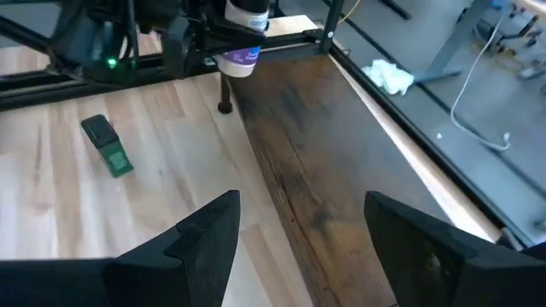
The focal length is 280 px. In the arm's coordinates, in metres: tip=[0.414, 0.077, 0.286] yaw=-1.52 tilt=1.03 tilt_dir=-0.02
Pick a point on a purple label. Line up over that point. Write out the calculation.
Purple label: pixel (243, 56)
Where the gripper would land: below the image
Error right in the image ≈ -0.043 m
Error up in the image ≈ 0.271 m
Image right, in the arm's axes = (cos(yaw), sin(yaw)) = (cos(-1.52), sin(-1.52)) = (0.051, -0.999)
Image up, in the arm's axes = (-sin(yaw), cos(yaw)) = (0.999, 0.051)
Move = error right * image right + error up * image up = -0.043 * (0.051, -0.999) + 0.271 * (0.999, 0.051) = (0.269, 0.057) m
New position = tip + move = (0.414, 0.077) + (0.269, 0.057) = (0.683, 0.134) m
Length of the move = sqrt(0.269^2 + 0.057^2) = 0.275 m
Already lined up (within 0.02 m)? 0.275 >= 0.02, so no
